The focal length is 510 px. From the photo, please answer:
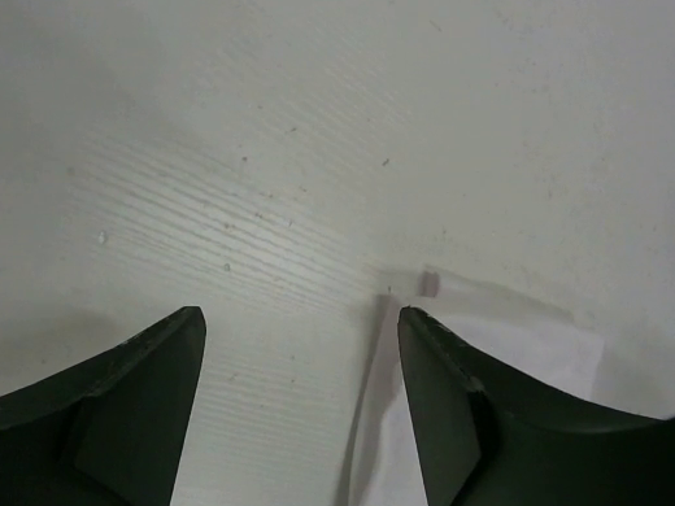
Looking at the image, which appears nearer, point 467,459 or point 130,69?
point 467,459

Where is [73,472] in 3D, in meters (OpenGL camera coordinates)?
(-0.038, -0.032, -0.070)

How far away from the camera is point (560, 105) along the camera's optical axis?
13.96 inches

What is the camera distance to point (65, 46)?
0.170 metres

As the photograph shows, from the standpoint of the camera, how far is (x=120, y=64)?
0.181 m

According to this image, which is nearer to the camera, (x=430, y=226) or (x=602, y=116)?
(x=430, y=226)

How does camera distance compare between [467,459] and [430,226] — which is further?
[430,226]

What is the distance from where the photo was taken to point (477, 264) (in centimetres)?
30.0

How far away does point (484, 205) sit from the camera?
0.305 metres

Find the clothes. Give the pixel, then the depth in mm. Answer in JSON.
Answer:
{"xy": [521, 348], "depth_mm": 325}

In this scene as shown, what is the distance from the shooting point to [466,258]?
0.295m

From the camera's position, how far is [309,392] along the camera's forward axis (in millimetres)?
229

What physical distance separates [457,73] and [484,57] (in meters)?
0.028

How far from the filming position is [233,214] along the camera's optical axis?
20.7 centimetres

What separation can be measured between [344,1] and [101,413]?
0.732 ft

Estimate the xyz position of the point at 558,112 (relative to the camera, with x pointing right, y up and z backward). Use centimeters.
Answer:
(15.2, 9.6, -35.4)

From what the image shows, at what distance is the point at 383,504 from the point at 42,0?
26.2 cm

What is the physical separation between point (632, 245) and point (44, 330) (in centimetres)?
42.5
